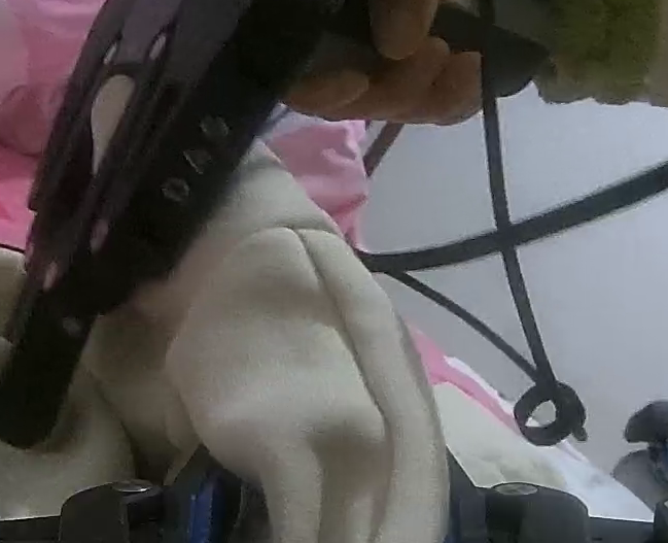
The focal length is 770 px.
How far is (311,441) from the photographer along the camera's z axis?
122 mm

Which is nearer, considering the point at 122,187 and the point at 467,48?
the point at 122,187

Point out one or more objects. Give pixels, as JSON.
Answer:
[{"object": "cream garment", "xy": [322, 335]}, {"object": "black cable", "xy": [515, 239]}]

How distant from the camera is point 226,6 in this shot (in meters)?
0.154

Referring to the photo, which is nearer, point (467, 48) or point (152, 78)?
point (152, 78)

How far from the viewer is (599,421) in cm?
172.2

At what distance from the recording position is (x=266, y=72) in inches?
6.10

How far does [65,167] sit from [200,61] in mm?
72

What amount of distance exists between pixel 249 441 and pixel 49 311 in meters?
0.081

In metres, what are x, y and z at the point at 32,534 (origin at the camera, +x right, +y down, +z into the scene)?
(-0.039, 0.034, 0.091)

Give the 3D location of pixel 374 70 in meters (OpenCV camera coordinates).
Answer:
(0.012, -0.058, 0.217)

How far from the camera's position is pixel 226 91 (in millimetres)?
155

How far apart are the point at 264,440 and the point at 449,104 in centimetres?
14.0

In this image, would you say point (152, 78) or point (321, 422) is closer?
point (321, 422)

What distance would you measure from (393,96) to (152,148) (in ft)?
0.290

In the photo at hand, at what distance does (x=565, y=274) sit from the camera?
6.239ft

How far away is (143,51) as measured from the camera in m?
0.180

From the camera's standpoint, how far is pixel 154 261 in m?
0.170
